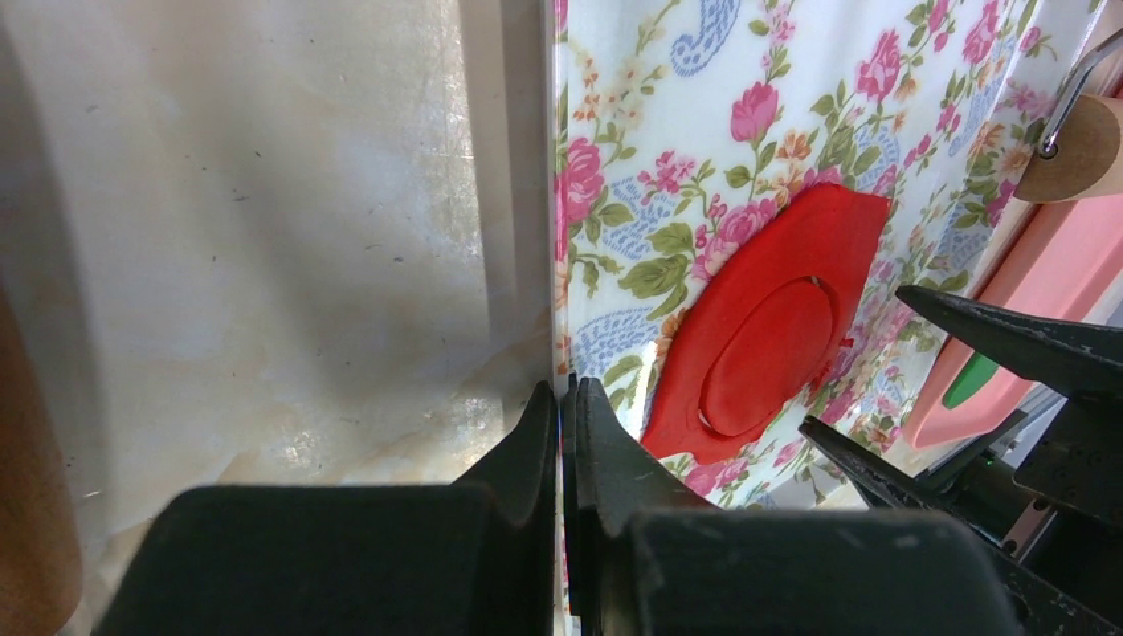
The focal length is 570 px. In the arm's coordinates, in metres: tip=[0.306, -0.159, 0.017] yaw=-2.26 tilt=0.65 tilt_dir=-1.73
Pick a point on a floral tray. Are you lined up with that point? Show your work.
Floral tray: at (735, 102)
Going straight down, the gripper lands at: (561, 382)
Offset right in the image: about 0.046 m
Offset up in the image: about 0.067 m
Image right, in the arm's axes = (cos(yaw), sin(yaw)) = (cos(-2.26), sin(-2.26)) = (-0.636, -0.772)
Image up, in the arm's axes = (-sin(yaw), cos(yaw)) = (0.772, -0.636)
Move = offset right * image right + offset up * image up = 0.046 * (-0.636, -0.772) + 0.067 * (0.772, -0.636) = (0.022, -0.078) m
New position = tip + move = (0.306, -0.159) + (0.022, -0.078) = (0.328, -0.237) m
Length of the move = sqrt(0.022^2 + (-0.078)^2) = 0.081 m
Lined up (within 0.02 m)? 0.081 >= 0.02, so no
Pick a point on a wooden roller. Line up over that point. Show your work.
Wooden roller: at (1082, 172)
Going straight down, the gripper lands at: (561, 382)
Offset right in the image: about 0.204 m
Offset up in the image: about 0.032 m
Image right, in the arm's axes = (cos(yaw), sin(yaw)) = (cos(-2.26), sin(-2.26)) = (-0.636, -0.772)
Image up, in the arm's axes = (-sin(yaw), cos(yaw)) = (0.772, -0.636)
Move = offset right * image right + offset up * image up = 0.204 * (-0.636, -0.772) + 0.032 * (0.772, -0.636) = (-0.105, -0.178) m
New position = tip + move = (0.306, -0.159) + (-0.105, -0.178) = (0.201, -0.337) m
Length of the move = sqrt((-0.105)^2 + (-0.178)^2) = 0.207 m
Lined up before moving (within 0.02 m)? 0.207 >= 0.02, so no
